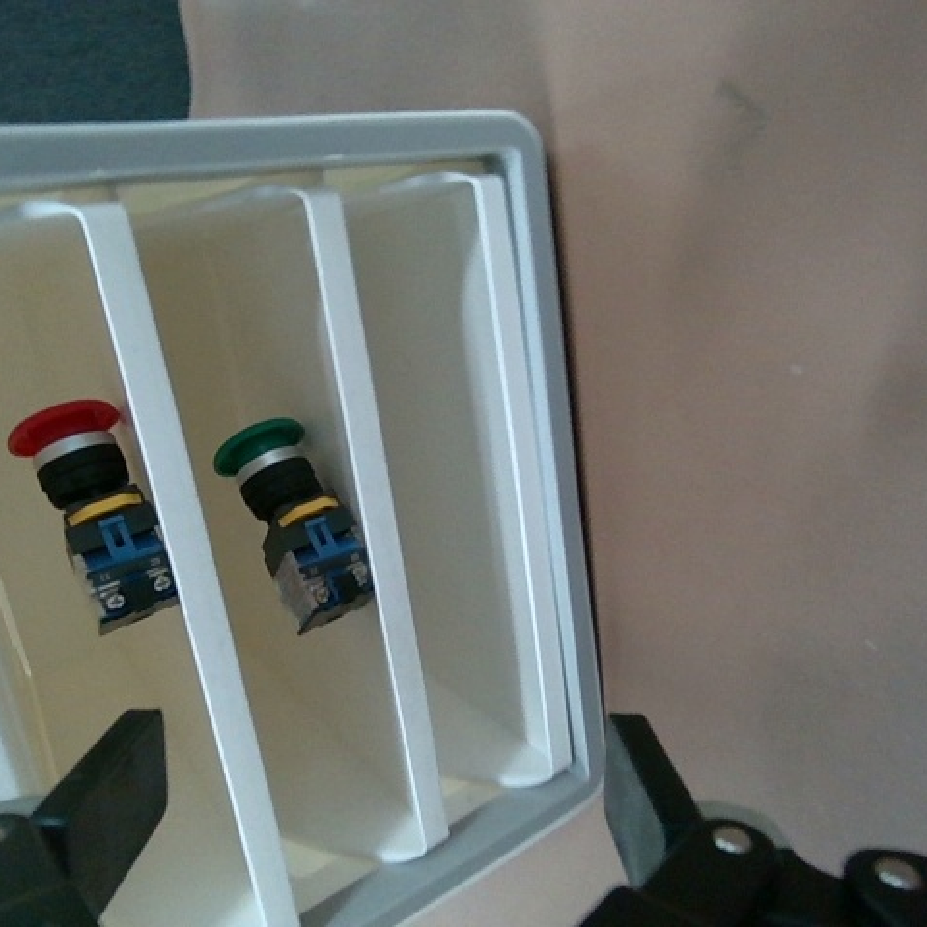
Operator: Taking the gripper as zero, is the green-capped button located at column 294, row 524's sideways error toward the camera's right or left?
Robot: left
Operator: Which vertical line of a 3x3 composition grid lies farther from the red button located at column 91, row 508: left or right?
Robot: right
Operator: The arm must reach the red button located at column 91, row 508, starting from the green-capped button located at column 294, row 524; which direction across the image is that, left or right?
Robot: left
